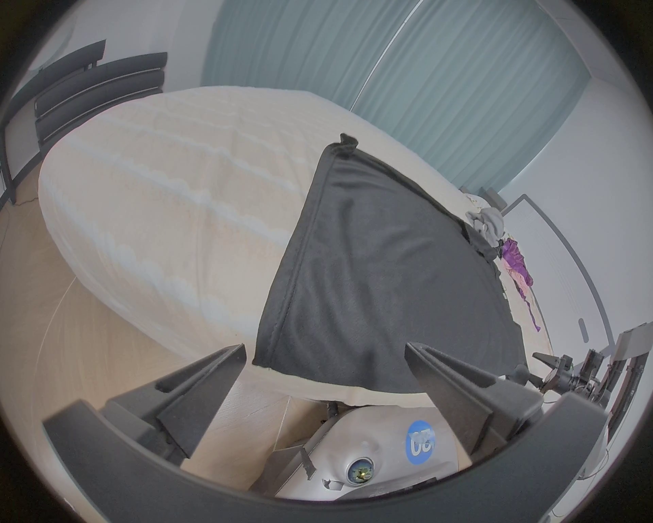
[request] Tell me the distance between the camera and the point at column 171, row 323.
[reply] 10.4 centimeters
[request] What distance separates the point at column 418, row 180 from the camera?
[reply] 51.4 centimeters
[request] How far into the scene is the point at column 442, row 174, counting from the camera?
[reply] 143.8 centimeters
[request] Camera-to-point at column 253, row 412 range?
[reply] 34.5 centimeters
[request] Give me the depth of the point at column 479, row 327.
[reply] 20.2 centimeters
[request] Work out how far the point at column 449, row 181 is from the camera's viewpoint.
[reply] 146.6 centimeters
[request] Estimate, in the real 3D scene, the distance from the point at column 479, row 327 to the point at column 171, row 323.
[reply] 36.5 centimeters
